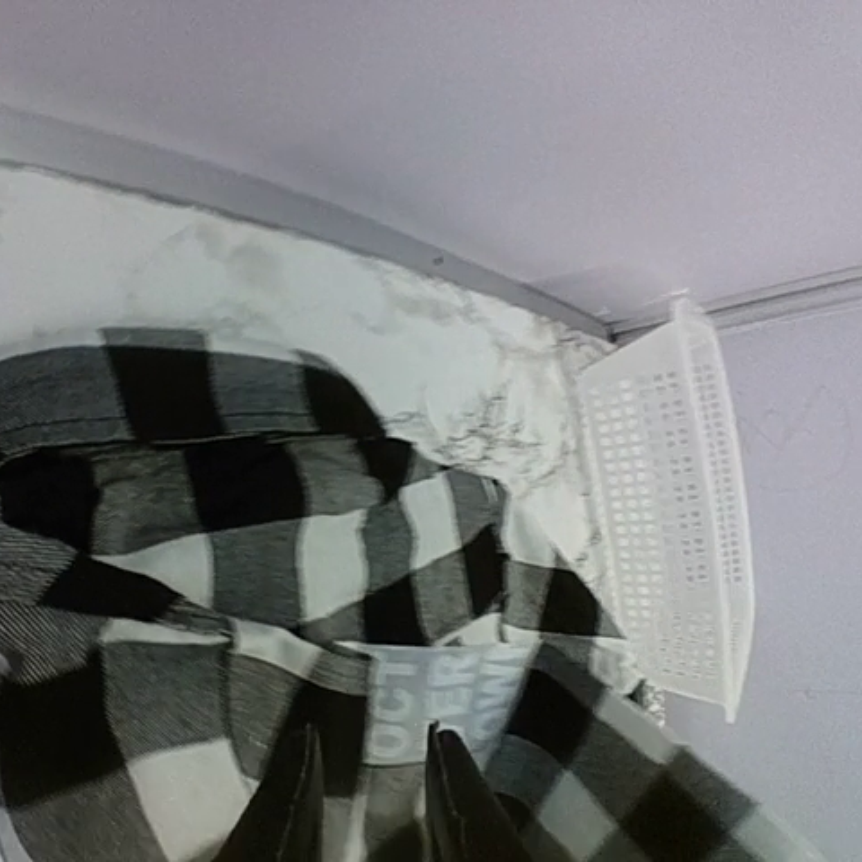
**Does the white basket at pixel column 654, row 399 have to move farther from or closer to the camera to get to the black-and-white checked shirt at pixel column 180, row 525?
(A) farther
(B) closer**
(B)

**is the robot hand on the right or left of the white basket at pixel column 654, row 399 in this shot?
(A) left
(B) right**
(A)

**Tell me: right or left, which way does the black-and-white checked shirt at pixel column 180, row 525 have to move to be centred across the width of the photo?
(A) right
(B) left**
(A)

